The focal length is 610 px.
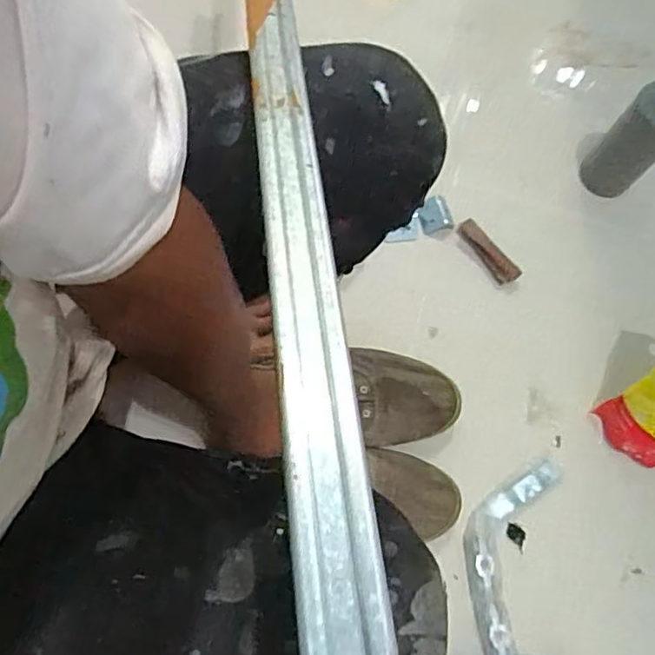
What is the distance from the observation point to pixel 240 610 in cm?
28.9

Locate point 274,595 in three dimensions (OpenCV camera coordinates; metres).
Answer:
(-0.025, 0.127, 0.291)

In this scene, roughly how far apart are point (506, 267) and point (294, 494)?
2.161 ft

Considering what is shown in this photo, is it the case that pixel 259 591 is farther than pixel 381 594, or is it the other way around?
pixel 259 591

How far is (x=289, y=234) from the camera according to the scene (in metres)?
0.283

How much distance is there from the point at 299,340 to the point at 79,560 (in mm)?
171

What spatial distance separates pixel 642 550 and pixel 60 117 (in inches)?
32.82

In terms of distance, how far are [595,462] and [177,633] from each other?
0.660m

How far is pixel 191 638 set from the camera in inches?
11.30

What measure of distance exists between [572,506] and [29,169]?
2.571 feet

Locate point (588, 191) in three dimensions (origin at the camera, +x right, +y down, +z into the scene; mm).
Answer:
(375, -195, 879)

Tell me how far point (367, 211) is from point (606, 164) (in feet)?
1.663

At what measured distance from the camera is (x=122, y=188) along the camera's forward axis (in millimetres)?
239

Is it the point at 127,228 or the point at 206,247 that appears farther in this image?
the point at 206,247

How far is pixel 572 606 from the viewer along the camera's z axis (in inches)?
30.48

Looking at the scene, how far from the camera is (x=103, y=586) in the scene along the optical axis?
0.300 meters

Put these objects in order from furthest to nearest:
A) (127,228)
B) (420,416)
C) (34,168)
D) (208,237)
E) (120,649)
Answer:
1. (420,416)
2. (208,237)
3. (120,649)
4. (127,228)
5. (34,168)

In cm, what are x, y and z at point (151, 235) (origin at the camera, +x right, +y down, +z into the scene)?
(-7.7, -4.0, 26.8)

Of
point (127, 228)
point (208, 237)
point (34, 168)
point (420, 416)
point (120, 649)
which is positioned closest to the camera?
point (34, 168)

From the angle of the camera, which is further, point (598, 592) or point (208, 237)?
point (598, 592)

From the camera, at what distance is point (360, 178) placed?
43.8 cm

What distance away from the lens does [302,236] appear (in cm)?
28.2

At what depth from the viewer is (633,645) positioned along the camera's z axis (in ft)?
2.462
